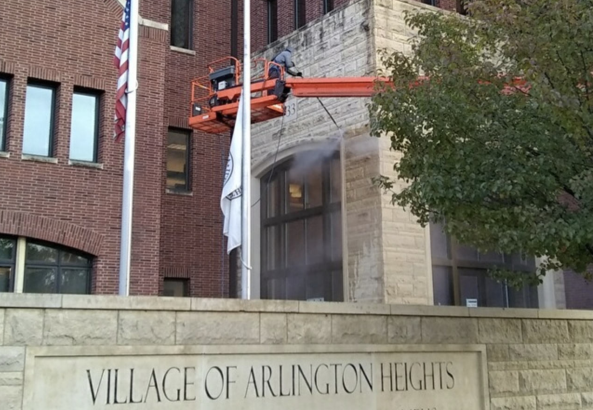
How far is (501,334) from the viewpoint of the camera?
1156 cm

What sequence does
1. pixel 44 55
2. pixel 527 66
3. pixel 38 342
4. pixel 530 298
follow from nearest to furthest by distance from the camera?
pixel 38 342, pixel 527 66, pixel 44 55, pixel 530 298

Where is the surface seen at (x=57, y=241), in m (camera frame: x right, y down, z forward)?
(-4.87, 0.73, 16.44)

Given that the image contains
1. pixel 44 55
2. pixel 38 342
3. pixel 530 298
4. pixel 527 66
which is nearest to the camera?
pixel 38 342

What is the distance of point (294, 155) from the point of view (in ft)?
67.6

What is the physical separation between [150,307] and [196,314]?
1.75 ft

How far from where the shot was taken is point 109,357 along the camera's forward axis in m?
7.84

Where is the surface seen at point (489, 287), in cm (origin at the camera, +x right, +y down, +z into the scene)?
(468, 198, 1978)

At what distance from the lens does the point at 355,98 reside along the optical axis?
716 inches

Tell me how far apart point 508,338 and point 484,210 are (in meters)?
2.54

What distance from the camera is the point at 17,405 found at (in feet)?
24.0

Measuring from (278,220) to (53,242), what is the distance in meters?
6.52

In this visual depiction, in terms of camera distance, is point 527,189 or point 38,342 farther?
point 527,189

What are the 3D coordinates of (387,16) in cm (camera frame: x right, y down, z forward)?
(209, -432, 1833)

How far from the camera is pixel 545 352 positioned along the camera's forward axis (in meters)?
12.2

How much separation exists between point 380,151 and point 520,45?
785 cm

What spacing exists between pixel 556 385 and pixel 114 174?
9.98 metres

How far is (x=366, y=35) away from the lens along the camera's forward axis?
18273 mm

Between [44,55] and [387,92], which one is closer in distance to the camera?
[387,92]

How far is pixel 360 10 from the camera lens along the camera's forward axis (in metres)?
18.5

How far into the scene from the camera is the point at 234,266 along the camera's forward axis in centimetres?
2172

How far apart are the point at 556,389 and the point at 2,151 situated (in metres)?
11.2

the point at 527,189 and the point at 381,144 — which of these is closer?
the point at 527,189
